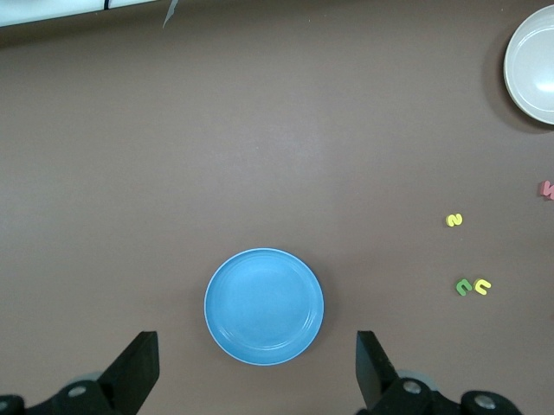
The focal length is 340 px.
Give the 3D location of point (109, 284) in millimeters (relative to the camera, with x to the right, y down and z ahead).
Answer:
(-293, 127, 575)

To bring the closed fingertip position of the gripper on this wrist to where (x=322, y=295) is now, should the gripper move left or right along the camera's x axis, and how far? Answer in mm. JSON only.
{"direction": "right", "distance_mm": 81}

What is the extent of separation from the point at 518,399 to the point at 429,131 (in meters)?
0.493

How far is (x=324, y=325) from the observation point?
1.903ft

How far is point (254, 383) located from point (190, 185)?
36.2 centimetres

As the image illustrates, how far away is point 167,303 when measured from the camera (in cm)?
57.7

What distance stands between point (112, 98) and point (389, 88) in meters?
0.471

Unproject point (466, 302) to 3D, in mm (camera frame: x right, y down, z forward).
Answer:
(324, 158, 579)

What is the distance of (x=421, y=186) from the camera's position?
572mm

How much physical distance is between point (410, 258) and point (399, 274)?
0.109 feet

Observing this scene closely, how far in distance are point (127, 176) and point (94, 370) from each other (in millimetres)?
343

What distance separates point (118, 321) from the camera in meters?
0.577

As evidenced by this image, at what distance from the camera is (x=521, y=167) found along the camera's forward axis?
57.2cm

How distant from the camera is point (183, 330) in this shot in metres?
0.578

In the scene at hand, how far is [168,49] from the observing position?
0.564 meters

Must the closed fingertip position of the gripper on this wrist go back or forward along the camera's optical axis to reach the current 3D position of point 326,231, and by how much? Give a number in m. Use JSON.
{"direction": "forward", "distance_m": 0.410}

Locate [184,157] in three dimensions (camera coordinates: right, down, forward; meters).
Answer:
(-0.161, -0.091, 0.569)

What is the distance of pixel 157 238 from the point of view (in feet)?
1.880

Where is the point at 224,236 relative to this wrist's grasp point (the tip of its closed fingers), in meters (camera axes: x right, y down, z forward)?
(-0.084, -0.019, 0.410)

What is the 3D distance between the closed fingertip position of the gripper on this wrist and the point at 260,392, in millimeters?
491

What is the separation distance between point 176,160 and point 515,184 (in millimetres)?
584

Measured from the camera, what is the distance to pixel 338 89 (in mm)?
567
